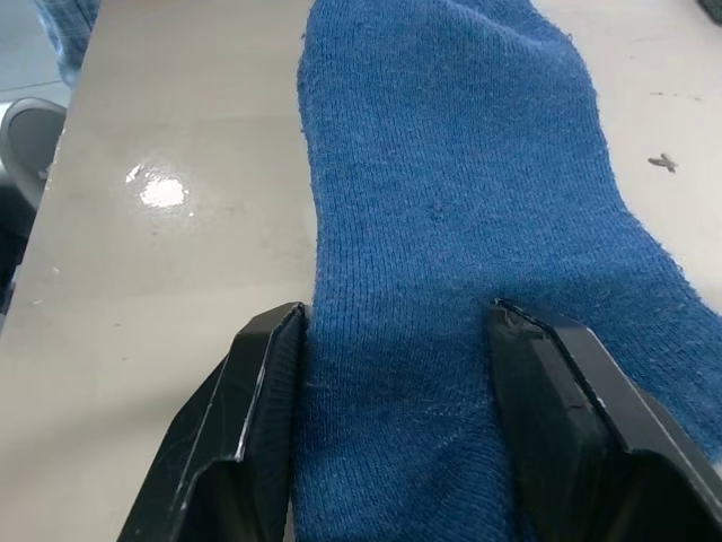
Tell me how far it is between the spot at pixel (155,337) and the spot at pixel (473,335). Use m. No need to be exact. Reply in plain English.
Straight-line distance, the spot at pixel (155,337) to the spot at pixel (473,335): 0.07 meters.
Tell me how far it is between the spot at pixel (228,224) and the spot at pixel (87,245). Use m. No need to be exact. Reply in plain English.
Straight-line distance, the spot at pixel (228,224) to the spot at pixel (87,245): 0.03 meters.
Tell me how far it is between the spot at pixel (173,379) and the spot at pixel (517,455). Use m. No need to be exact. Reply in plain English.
Straight-line distance, the spot at pixel (173,379) to the spot at pixel (517,455): 0.07 meters.
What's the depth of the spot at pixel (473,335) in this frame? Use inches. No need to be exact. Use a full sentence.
The distance from the camera to the spot at pixel (473,335) is 4 inches.
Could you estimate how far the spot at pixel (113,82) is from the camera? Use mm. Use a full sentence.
The z-distance from the camera to the spot at pixel (113,82) is 131 millimeters.
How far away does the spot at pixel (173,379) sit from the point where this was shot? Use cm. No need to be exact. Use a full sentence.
Measured from the camera, the spot at pixel (173,379) is 9 centimeters away.
